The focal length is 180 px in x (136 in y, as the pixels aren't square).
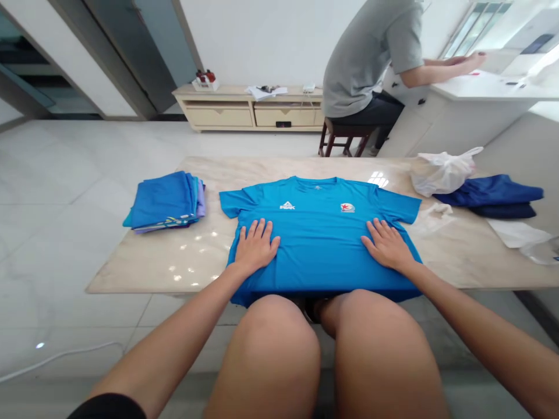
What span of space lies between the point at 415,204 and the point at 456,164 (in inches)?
7.84

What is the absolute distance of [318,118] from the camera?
170.5 centimetres

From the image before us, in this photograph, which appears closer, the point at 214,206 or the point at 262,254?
the point at 262,254

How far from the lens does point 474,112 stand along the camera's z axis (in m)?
0.68

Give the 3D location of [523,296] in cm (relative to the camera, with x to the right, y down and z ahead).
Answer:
(114.6, 54.7, 76.0)

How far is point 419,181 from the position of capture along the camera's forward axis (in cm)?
59.7

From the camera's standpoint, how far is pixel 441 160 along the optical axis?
1.743ft

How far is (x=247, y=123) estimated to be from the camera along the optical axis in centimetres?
180.9

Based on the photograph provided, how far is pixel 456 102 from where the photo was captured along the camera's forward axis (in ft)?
2.16

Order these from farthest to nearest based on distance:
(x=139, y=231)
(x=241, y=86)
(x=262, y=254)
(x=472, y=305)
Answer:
(x=241, y=86) > (x=139, y=231) > (x=262, y=254) > (x=472, y=305)

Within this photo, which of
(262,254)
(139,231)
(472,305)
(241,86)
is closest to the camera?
(472,305)

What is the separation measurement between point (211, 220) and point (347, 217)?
0.43 metres

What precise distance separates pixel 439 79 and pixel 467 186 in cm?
68.3

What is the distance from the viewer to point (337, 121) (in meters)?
1.04

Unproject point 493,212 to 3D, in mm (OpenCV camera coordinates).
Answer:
(706, 13, 545)

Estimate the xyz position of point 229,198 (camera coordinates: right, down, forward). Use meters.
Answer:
(-0.169, -0.049, 0.639)

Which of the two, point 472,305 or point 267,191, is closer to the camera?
point 472,305

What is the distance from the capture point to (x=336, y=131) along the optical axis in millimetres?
1098

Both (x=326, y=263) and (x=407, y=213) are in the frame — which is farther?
(x=407, y=213)

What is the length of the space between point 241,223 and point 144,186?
0.35 m

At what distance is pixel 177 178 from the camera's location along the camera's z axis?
60.2 cm

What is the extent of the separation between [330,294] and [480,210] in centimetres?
63.2

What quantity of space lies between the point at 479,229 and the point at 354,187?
41.6 cm
